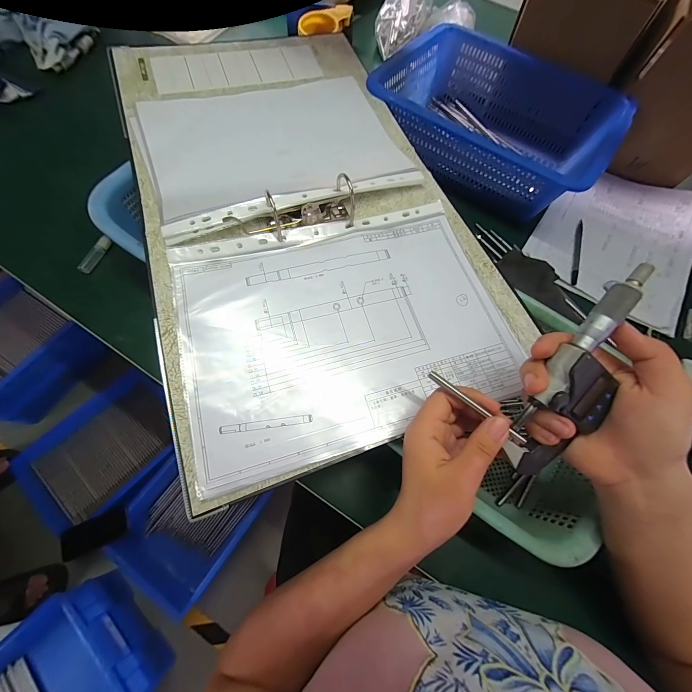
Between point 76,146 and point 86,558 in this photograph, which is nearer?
point 76,146

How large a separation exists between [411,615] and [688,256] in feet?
2.038

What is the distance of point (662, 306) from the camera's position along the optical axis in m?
0.429

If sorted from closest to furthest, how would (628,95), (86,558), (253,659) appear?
(253,659) → (628,95) → (86,558)

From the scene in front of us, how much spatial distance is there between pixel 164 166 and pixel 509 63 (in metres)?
0.558

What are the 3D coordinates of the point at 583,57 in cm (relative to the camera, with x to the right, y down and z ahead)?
(35.9, -43.7, 45.6)

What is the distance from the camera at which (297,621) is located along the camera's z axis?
22.1 centimetres

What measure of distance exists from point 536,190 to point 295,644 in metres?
0.561

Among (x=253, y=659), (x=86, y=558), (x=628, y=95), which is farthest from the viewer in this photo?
(x=86, y=558)

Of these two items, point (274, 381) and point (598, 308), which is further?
point (274, 381)

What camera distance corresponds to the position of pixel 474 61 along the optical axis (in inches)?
20.42

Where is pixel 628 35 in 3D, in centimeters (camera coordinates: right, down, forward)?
(38.6, -42.4, 41.2)

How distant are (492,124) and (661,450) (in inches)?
23.70

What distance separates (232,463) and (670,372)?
30.3 cm

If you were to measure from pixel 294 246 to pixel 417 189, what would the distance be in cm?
17.6

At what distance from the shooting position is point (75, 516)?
822mm

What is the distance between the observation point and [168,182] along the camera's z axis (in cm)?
34.9

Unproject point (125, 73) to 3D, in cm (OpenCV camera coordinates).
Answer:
(-28.9, -35.8, 39.6)

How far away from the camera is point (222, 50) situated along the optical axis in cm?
43.2

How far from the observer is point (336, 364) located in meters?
0.275

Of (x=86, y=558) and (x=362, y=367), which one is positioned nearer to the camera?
(x=362, y=367)

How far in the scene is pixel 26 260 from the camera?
0.670 m

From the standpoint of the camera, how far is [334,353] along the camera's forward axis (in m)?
0.279
